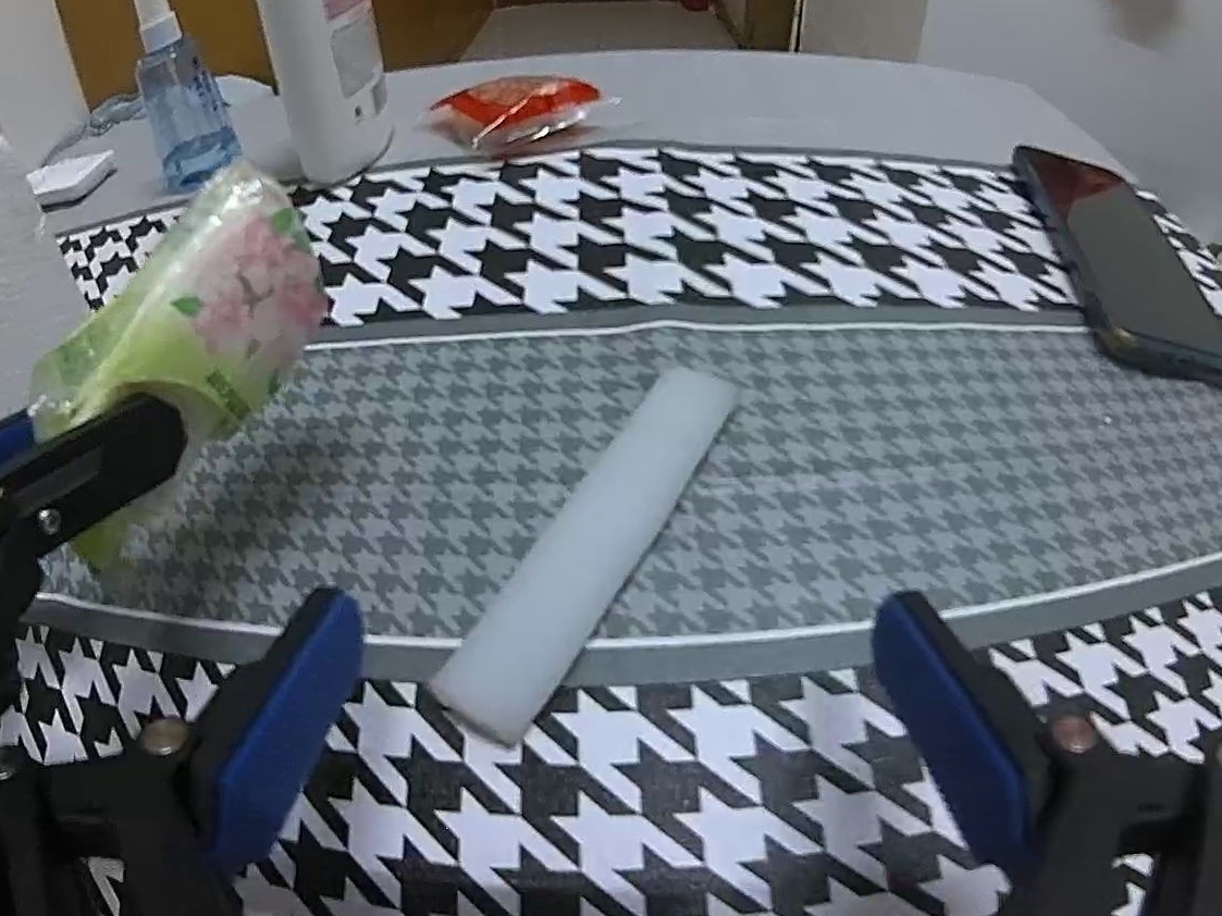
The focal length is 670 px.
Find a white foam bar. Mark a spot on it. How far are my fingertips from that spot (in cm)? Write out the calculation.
Where the fingertips would meet: at (621, 592), depth ≈ 12.9 cm
White foam bar: at (515, 657), depth ≈ 13.1 cm
Forward = object depth - fingertip depth = 13.1 - 12.9 = 0.2 cm
Right of the fingertips ≈ -2.2 cm
Down from the fingertips ≈ 1.5 cm
Distance = √(forward² + right² + down²) = √(0.2² + (-2.2)² + 1.5²) = 2.7 cm
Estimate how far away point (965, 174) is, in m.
0.29
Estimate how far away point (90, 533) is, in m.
0.10
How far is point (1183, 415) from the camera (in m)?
0.18
